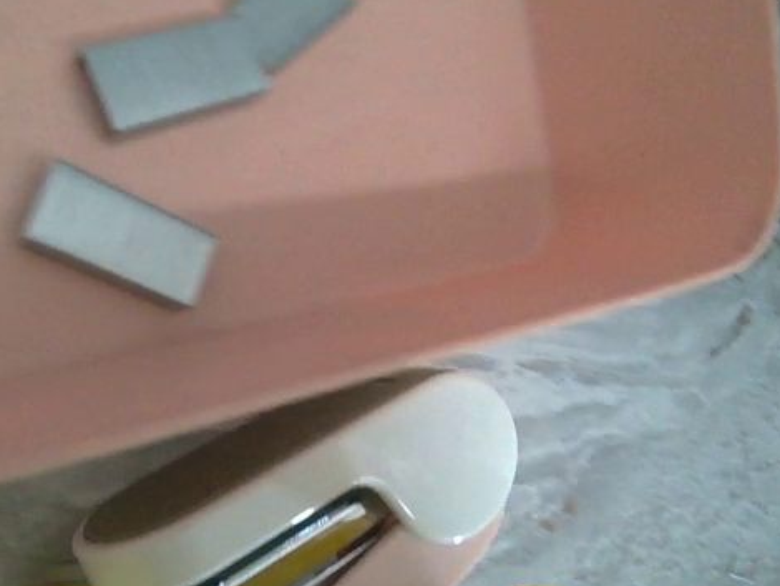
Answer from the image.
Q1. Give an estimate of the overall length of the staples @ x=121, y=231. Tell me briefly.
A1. Lengthwise, the staples @ x=121, y=231 comes in at around 1.0 inches.

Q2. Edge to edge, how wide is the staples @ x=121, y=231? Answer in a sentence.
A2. To grasp the staples @ x=121, y=231, the gripper must open about 0.5 inches.

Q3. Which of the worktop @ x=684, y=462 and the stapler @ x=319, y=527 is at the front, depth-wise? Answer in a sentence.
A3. Comparing the worktop @ x=684, y=462 and the stapler @ x=319, y=527, the smaller distance from the camera belongs to the stapler.

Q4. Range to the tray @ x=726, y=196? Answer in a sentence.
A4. The tray @ x=726, y=196 has a depth from the camera of 4.4 inches.

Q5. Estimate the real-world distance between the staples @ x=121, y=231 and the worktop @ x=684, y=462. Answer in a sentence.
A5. Taking depth into account, the staples @ x=121, y=231 and the worktop @ x=684, y=462 are 6.0 inches apart.

